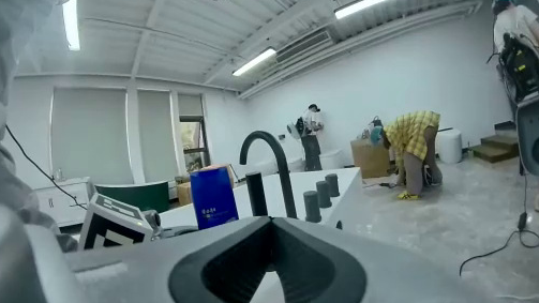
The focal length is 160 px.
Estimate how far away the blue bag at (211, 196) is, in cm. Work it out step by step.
True span ~ 5.6 cm
Opposite edges: (191, 199), (233, 194)
Apparent span = sqrt((233 - 191)**2 + (199 - 194)**2) = 42 px
Depth = focal length * true span / apparent span = 160 * 5.6 / 42 = 21.3 cm
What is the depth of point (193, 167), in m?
3.86
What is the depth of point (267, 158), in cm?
464.2
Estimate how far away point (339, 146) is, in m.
3.35
